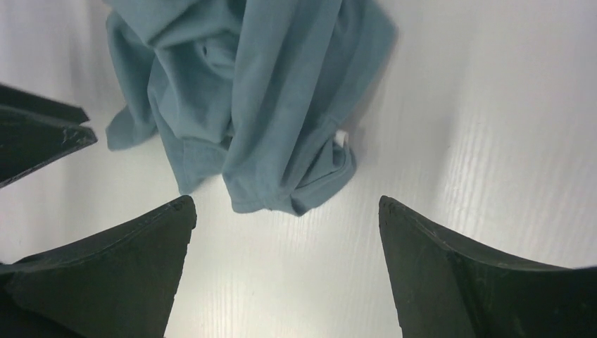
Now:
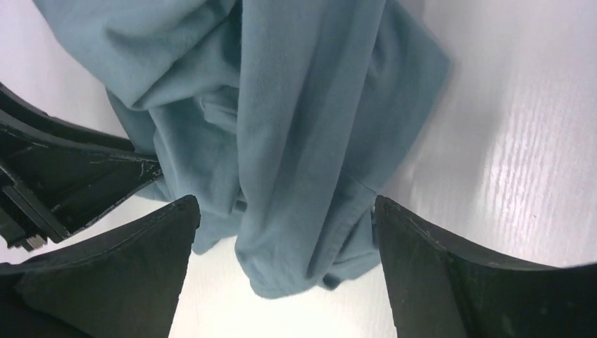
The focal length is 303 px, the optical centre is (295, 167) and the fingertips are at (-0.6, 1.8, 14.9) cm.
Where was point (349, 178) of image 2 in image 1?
[317, 112]
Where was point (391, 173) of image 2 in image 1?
[349, 109]
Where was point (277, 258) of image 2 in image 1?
[257, 172]
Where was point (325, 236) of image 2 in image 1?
[297, 154]
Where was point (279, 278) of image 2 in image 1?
[258, 189]
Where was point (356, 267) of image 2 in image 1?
[319, 192]
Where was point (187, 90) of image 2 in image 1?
[197, 31]
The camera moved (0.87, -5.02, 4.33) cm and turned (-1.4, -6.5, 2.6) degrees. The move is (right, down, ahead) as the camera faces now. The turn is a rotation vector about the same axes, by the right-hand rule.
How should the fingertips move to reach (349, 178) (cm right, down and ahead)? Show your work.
Same point in image 1: (317, 112)
Lens distortion: small
Without the rotation = (317, 112) rotated by (1.4, 6.5, -2.6) degrees = (349, 102)
Disparity in y = 102 − 178 = -76 px
Pixels from centre = 102 − 167 = -65 px
Depth = (focal length × move down − pixels from centre × move ahead) / disparity = (303 × (-5.02) − (-65) × 4.33) / (-76) = (-1521.06 − (-281.45)) / (-76) = -1239.61 / (-76) = 16.3 cm
Right of the camera = (x − centre x) × depth / focal length = (349 − 295) × 16.3 / 303 = 2.9 cm
Down from the camera = (y − centre y) × depth / focal length = (178 − 167) × 16.3 / 303 = 0.6 cm
From the fingertips = (right, down, depth) − fingertips = (2.9, 0.6, 16.3) − (-0.6, 1.8, 14.9) = (3.5, -1.2, 1.4) cm
Is that point where the fingertips would close? no
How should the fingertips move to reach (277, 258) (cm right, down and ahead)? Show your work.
Same point in image 1: (257, 172)
Lens distortion: small
Without the rotation = (257, 172) rotated by (1.4, 6.5, -2.6) degrees = (292, 166)
Disparity in y = 166 − 258 = -92 px
Pixels from centre = 166 − 167 = -1 px
Depth = (focal length × move down − pixels from centre × move ahead) / disparity = (303 × (-5.02) − (-1) × 4.33) / (-92) = (-1521.06 − (-4.33)) / (-92) = -1516.73 / (-92) = 16.5 cm
Right of the camera = (x − centre x) × depth / focal length = (277 − 295) × 16.5 / 303 = -1.0 cm
Down from the camera = (y − centre y) × depth / focal length = (258 − 167) × 16.5 / 303 = 5.0 cm
From the fingertips = (right, down, depth) − fingertips = (-1.0, 5.0, 16.5) − (-0.6, 1.8, 14.9) = (-0.4, 3.2, 1.6) cm
Is that point where the fingertips would close? no
